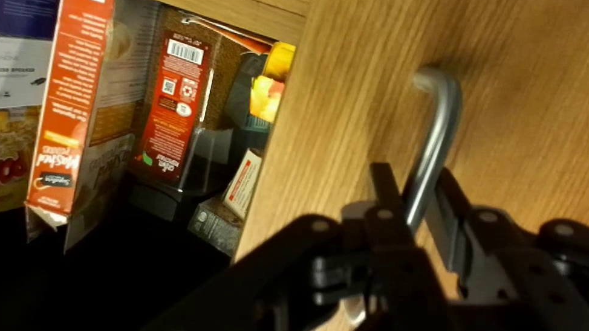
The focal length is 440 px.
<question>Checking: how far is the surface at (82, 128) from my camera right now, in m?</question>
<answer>It's 0.406 m away.</answer>
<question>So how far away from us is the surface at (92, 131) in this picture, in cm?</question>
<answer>About 41.2 cm.</answer>
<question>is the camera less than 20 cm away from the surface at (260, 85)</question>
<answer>No</answer>
